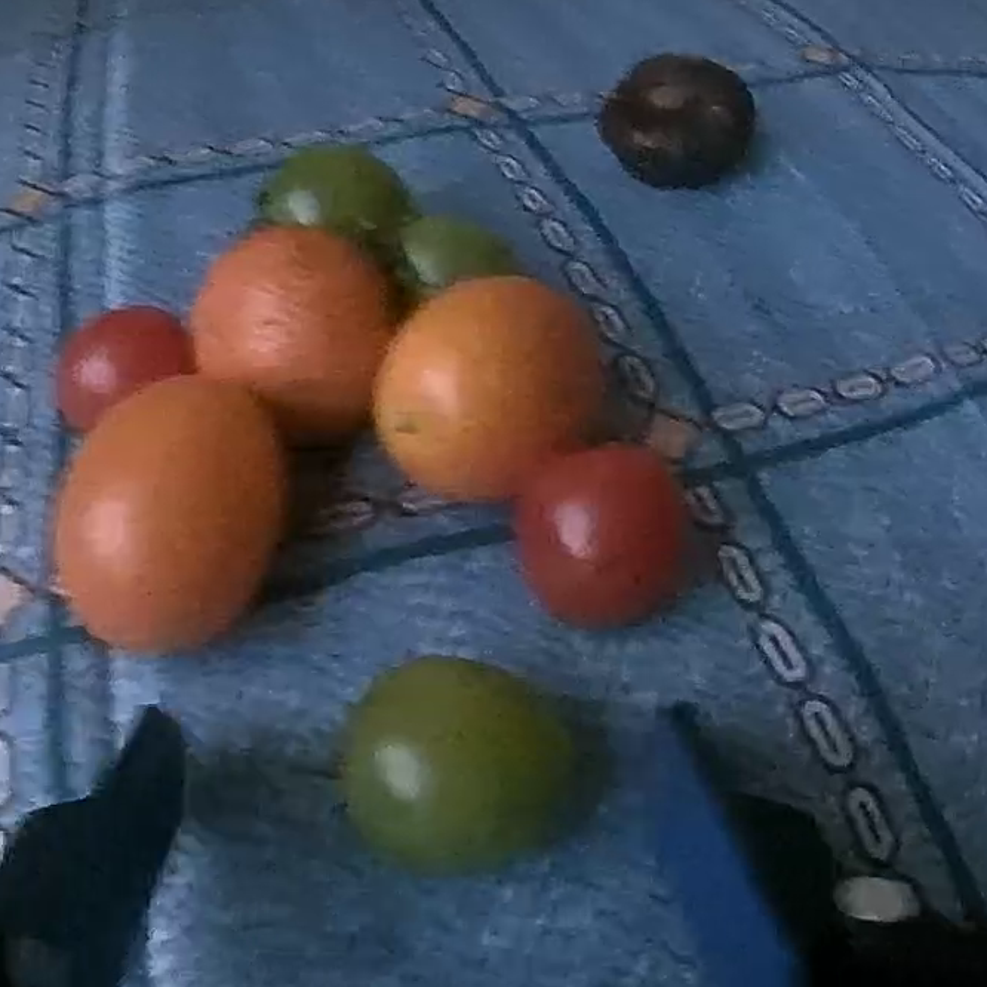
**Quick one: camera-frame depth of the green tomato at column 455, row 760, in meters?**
0.107m

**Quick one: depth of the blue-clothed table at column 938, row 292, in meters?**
0.193m

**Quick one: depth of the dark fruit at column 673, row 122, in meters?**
0.211m

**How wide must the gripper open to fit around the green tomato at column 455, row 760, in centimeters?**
3.2cm

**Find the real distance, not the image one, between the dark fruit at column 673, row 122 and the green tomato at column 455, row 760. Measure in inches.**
6.9in

